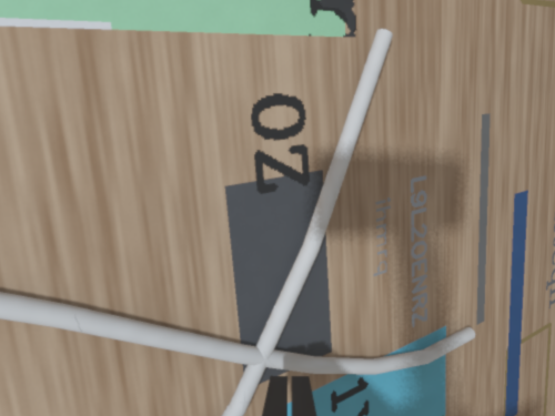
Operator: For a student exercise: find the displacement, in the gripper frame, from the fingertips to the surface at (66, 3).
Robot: Left by 4.6 centimetres, up by 9.2 centimetres, forward by 0.9 centimetres.
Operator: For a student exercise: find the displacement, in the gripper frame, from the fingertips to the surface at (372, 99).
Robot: Right by 2.6 centimetres, up by 6.8 centimetres, forward by 5.1 centimetres.
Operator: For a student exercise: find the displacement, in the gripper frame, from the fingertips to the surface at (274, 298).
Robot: Left by 0.5 centimetres, up by 1.3 centimetres, forward by 2.2 centimetres.
